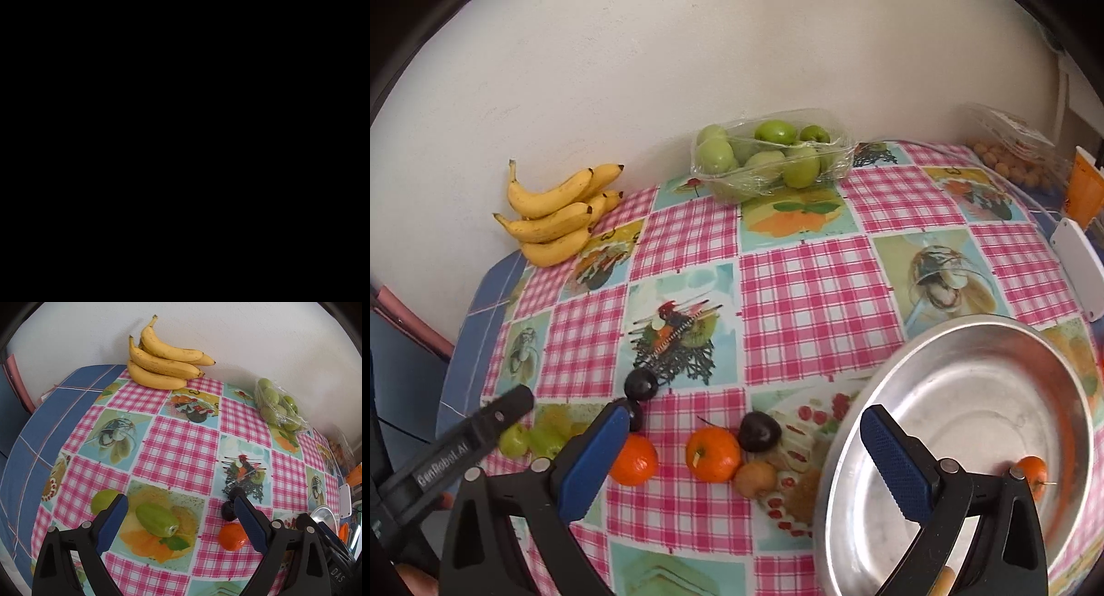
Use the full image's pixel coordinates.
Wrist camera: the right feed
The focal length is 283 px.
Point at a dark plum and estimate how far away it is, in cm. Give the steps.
Pixel: (760, 432)
Endpoints: (739, 426), (779, 443)
Size in the image = sqrt((779 - 739)^2 + (443 - 426)^2) = 43 px
Physical size: about 2.7 cm
Distance from the camera = focal length * physical size / size in the image = 283 * 2.7 / 43 = 17.8 cm
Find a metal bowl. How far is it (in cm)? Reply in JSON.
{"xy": [966, 413], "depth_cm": 14.5}
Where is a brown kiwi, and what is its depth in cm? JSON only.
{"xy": [756, 480], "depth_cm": 15.0}
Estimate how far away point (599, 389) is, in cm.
23.6
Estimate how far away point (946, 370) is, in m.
0.159
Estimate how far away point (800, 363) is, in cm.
20.1
